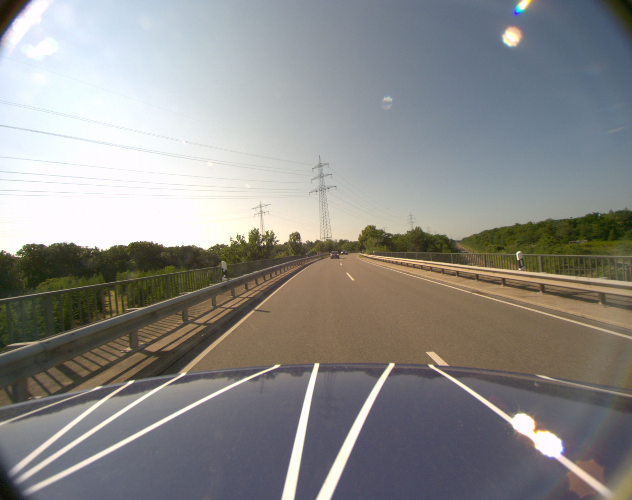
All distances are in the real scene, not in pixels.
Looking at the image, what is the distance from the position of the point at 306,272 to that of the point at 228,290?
1053cm

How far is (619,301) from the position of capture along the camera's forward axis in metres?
4.33

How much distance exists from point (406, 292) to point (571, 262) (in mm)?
65651

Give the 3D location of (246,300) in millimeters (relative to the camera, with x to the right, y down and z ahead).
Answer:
(-2380, 1623, 7502)

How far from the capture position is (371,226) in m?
72.8

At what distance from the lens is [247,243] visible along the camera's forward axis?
2894 centimetres

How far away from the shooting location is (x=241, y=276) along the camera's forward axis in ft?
35.4

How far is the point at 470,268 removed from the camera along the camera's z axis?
1069 cm

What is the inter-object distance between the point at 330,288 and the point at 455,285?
5.78 m

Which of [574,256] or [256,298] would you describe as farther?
[574,256]

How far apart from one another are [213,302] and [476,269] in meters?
11.1

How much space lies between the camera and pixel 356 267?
2351 cm

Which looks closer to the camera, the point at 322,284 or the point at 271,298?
the point at 271,298

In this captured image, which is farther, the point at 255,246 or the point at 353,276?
the point at 255,246

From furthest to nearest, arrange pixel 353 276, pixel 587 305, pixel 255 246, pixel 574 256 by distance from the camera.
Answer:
pixel 574 256
pixel 255 246
pixel 353 276
pixel 587 305

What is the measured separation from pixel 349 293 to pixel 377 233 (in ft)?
181

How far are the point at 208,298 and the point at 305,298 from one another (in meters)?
3.33

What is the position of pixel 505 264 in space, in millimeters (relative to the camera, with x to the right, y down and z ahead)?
(7308, 478, 8605)

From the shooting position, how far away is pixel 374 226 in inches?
2835

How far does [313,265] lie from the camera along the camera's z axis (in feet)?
78.7

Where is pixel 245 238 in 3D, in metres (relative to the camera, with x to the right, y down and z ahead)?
(-9.11, -1.79, 28.24)

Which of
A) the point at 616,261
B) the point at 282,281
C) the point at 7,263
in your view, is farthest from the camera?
the point at 7,263

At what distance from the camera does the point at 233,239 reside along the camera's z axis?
27.0m
